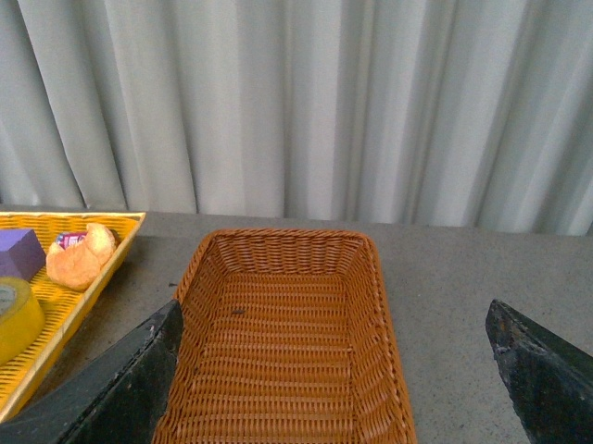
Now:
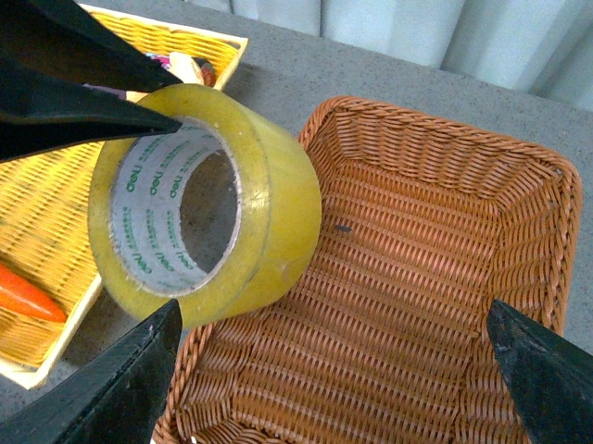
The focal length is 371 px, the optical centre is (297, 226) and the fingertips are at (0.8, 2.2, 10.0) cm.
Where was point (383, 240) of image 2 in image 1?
[269, 312]
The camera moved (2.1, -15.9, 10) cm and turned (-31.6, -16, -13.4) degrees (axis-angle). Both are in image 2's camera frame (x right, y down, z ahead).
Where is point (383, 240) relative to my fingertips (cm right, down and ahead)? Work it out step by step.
In image 1: (269, 312)
Lens distortion: small
Without the rotation = (269, 312) rotated by (31.6, 16, 13.4) degrees = (381, 105)
Parallax in y = 105 − 240 = -135 px
Pixels from centre = 105 − 226 = -121 px
Depth = (focal length × move down − pixels from centre × move ahead) ÷ parallax = (371 × (-15.9) − (-121) × 10) ÷ (-135) = (-5898.9 − (-1210)) ÷ (-135) = -4688.9 ÷ (-135) = 34.7 cm
Right of the camera = (x − centre x) × depth ÷ focal length = (383 − 297) × 34.7 ÷ 371 = 8.0 cm
Down from the camera = (y − centre y) × depth ÷ focal length = (240 − 226) × 34.7 ÷ 371 = 1.3 cm
From the fingertips = (right, down, depth) − fingertips = (8.0, 1.3, 34.7) − (0.8, 2.2, 10.0) = (7.2, -0.9, 24.7) cm
Between the fingers? no
